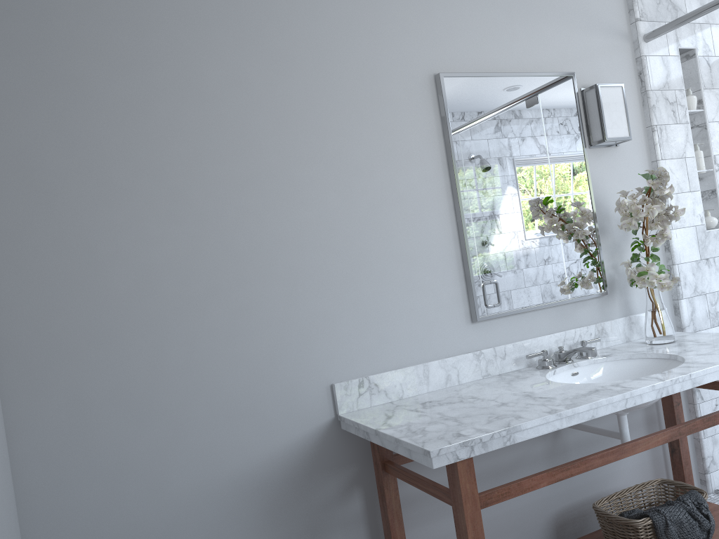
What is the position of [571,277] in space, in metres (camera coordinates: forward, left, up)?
(2.62, -0.89, -0.03)

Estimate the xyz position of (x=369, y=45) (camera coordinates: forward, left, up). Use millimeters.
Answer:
(2327, -38, 836)

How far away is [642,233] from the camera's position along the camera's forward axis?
2.57 meters

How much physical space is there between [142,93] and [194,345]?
820 millimetres

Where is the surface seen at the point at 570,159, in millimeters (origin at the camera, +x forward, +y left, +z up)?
(2659, -901, 469)

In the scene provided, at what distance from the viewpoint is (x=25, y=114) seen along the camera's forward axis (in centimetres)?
184

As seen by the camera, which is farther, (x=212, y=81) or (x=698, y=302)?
(x=698, y=302)

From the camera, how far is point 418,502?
2288mm

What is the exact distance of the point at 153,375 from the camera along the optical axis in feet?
6.36

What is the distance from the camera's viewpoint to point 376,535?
7.25 feet

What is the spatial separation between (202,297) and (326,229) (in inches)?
19.5

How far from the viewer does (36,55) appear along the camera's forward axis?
1863 millimetres

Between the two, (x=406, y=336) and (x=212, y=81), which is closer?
(x=212, y=81)

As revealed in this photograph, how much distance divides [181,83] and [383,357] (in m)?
1.17

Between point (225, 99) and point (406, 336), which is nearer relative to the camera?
point (225, 99)

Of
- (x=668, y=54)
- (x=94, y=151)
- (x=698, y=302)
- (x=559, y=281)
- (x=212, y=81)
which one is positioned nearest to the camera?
(x=94, y=151)

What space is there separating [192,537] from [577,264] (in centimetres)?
182

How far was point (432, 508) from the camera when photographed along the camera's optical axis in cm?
231

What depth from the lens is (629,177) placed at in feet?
9.28

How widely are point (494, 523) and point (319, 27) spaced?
6.51 ft

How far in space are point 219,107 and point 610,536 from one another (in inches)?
81.9

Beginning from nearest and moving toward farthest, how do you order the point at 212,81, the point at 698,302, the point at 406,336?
the point at 212,81
the point at 406,336
the point at 698,302

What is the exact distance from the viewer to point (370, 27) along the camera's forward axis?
2334 mm
